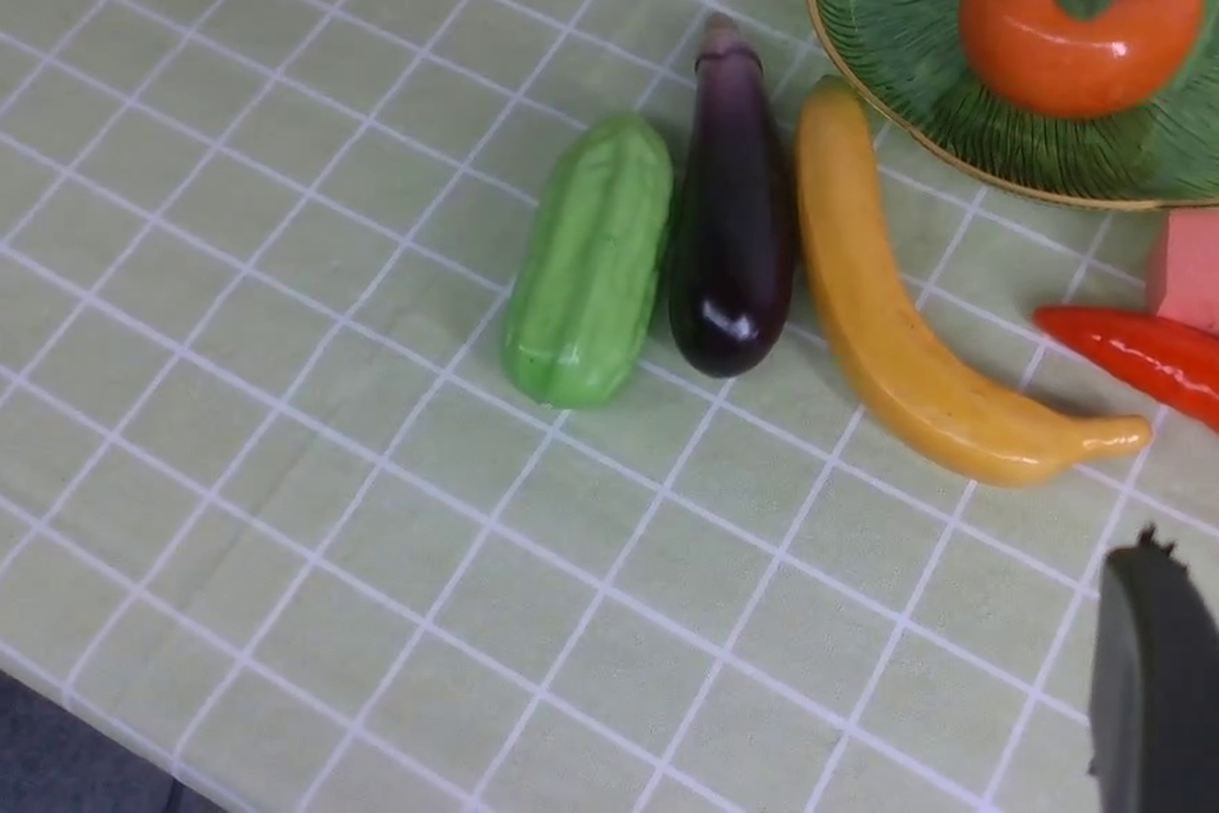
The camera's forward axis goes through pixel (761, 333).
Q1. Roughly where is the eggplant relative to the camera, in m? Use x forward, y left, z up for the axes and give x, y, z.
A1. (0.452, 0.011, 0.027)

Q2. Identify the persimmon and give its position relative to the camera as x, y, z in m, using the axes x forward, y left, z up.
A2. (0.457, -0.117, 0.120)

